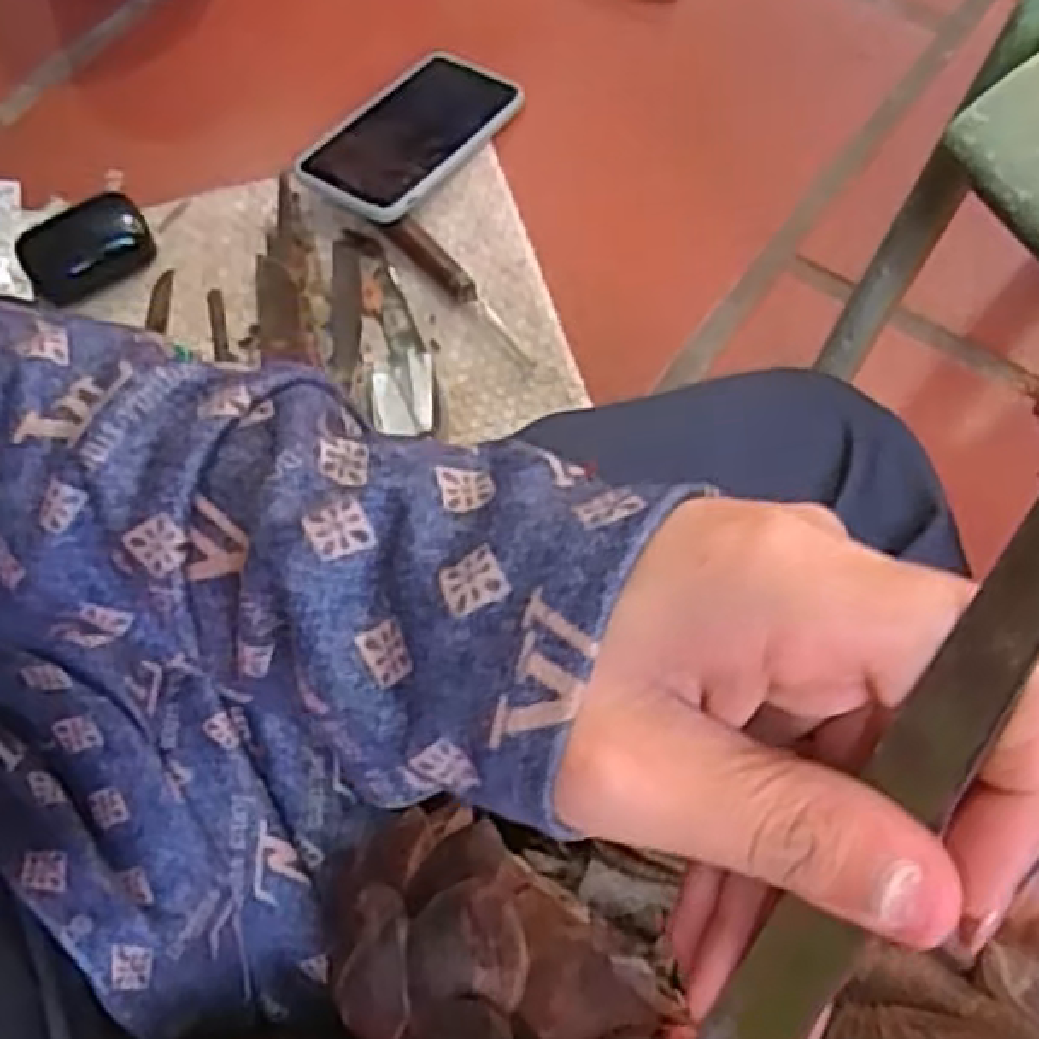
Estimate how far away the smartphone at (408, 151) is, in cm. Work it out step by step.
Opposite edges: (333, 205), (490, 73)
Physical size across the line of sight ≈ 13.6 cm
Apparent size = √((490 - 333)² + (205 - 73)²) = 205 px
Focal length ≈ 1150 px
Distance = focal length × physical size / apparent size = 1150 × 13.6 / 205 = 76.3 cm
